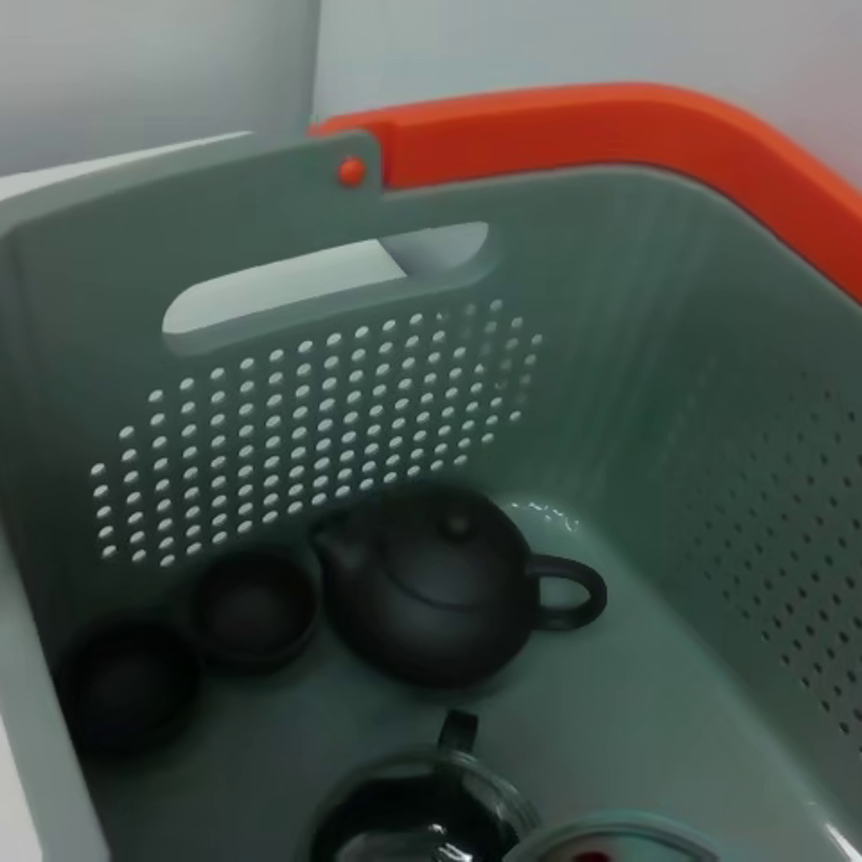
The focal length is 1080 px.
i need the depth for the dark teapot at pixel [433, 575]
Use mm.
The dark teapot at pixel [433, 575] sits about 356 mm away.

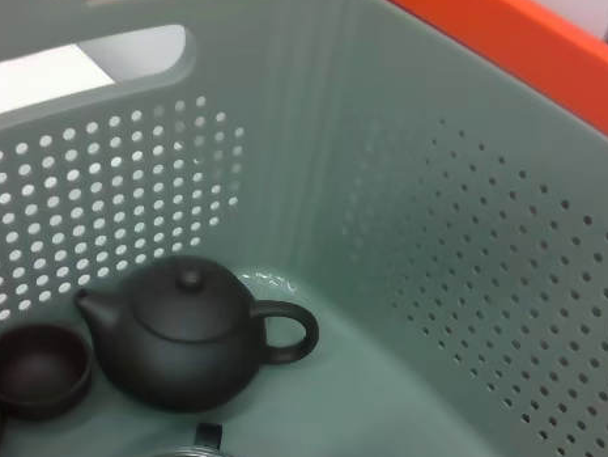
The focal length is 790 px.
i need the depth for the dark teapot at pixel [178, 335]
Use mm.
The dark teapot at pixel [178, 335] sits about 325 mm away.

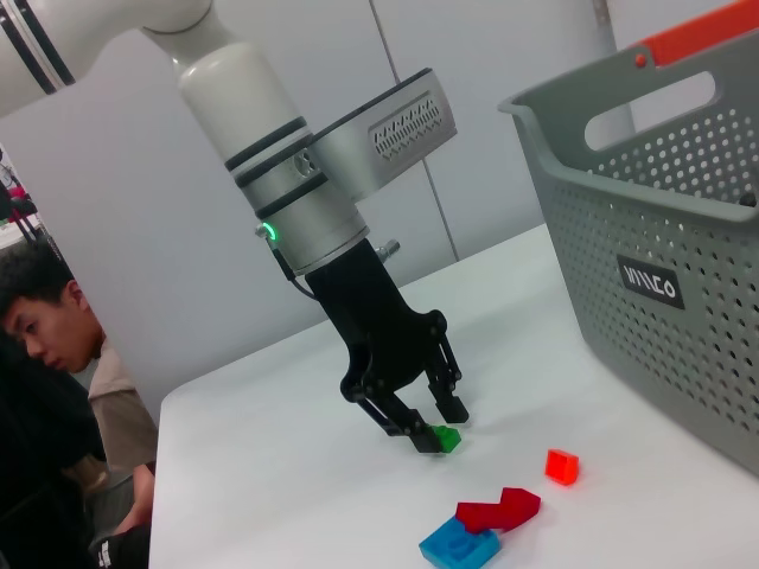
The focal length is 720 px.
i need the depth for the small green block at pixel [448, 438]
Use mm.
The small green block at pixel [448, 438] sits about 499 mm away.

